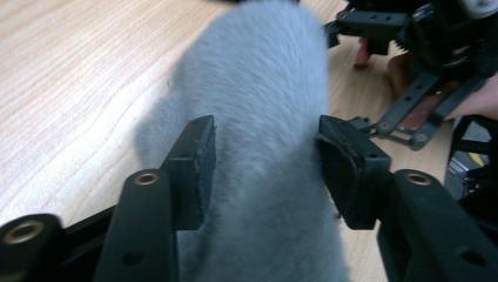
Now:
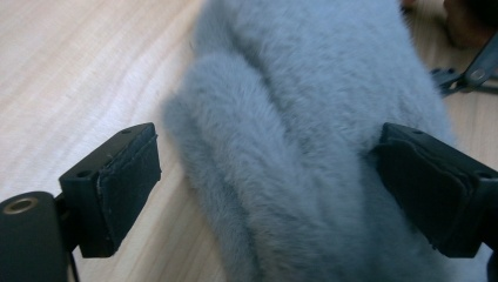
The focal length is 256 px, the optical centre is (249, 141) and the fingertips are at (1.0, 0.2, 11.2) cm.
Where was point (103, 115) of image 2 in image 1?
[87, 132]
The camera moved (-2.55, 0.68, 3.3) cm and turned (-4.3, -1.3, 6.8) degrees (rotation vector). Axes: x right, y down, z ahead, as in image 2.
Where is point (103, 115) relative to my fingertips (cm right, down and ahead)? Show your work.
Match in image 1: (87, 132)
Lens distortion: small
Without the rotation = (87, 132) rotated by (4.3, 1.3, -6.8) degrees = (94, 132)
Parallax in y = 132 - 115 = 17 px
Pixels from centre = 132 - 141 = -9 px
Depth = (focal length * move down - pixels from centre * move ahead) / parallax = (256 * 0.68 - (-9) * 3.3) / 17 = (174.08 - (-29.7)) / 17 = 203.78 / 17 = 12.0 cm
Right of the camera = (x - centre x) * depth / focal length = (103 - 249) * 12.0 / 256 = -6.8 cm
Down from the camera = (y - centre y) * depth / focal length = (115 - 141) * 12.0 / 256 = -1.2 cm
Offset = (right, down, depth) - fingertips = (-6.8, -1.2, 12.0) - (1.0, 0.2, 11.2) = (-7.8, -1.4, 0.8) cm
Between the fingers? no
